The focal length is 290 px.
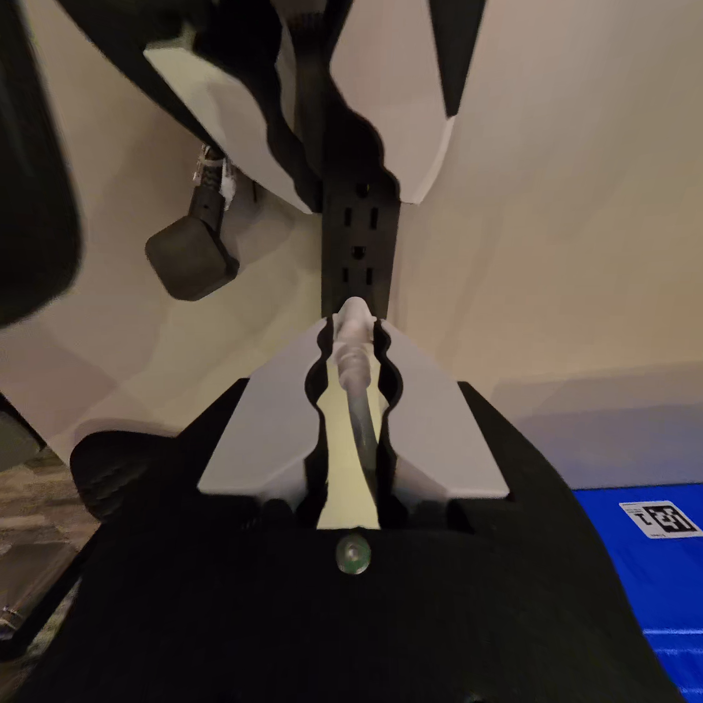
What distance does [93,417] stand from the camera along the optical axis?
0.805 feet

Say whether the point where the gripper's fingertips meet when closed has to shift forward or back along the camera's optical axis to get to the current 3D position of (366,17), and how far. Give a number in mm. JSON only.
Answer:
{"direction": "back", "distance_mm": 85}

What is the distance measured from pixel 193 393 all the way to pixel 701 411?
0.39 m

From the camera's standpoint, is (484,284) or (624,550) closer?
(484,284)

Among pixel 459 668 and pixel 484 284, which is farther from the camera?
pixel 484 284

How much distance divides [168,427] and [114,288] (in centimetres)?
12.0

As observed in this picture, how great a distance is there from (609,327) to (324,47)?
0.721 ft

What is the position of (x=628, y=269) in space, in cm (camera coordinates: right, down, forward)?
(16.5, -4.9, 17.5)

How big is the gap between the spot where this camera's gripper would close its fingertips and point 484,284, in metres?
0.09

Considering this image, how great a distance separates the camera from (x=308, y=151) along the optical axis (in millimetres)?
154

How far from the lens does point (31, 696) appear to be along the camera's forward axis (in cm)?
3.8

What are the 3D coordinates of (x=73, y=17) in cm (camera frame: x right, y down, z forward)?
(-7.0, -8.4, 7.5)

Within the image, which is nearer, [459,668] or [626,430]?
[459,668]

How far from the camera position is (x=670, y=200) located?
158mm

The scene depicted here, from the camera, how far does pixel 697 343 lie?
196 millimetres

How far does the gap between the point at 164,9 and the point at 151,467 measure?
10.9cm

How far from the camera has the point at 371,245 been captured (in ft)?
0.49

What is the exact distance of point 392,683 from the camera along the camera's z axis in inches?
1.48

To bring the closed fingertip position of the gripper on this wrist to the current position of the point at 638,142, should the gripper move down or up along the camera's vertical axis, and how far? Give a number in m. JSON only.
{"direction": "up", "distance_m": 0.089}

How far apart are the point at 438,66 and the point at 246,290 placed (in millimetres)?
149

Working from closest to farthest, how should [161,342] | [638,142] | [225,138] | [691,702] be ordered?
[225,138]
[638,142]
[161,342]
[691,702]

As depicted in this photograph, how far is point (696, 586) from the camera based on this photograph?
7.46 inches

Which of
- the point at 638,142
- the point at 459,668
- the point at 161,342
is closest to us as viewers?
the point at 459,668

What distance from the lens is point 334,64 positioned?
0.256 ft

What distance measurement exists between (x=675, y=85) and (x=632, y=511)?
28.6 cm

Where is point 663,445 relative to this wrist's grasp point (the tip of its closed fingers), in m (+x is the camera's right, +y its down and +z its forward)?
(0.252, 0.090, 0.086)

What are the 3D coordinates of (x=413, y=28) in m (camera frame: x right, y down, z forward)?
(0.014, -0.075, 0.068)
